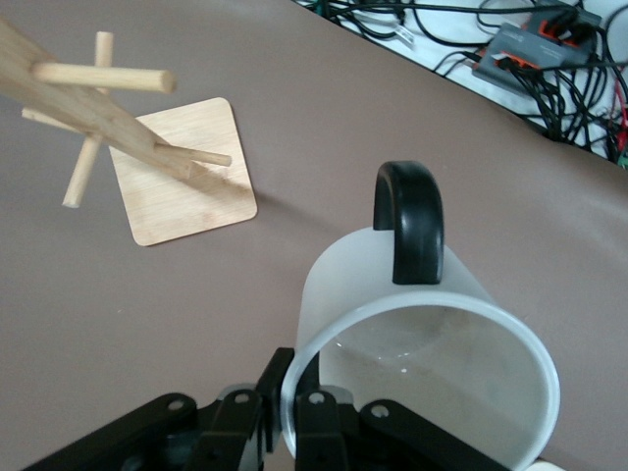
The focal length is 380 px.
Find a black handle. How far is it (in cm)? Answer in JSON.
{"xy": [408, 205], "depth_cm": 13.0}
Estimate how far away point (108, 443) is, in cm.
9.6
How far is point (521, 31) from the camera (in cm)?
47.0
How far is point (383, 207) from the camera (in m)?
0.177
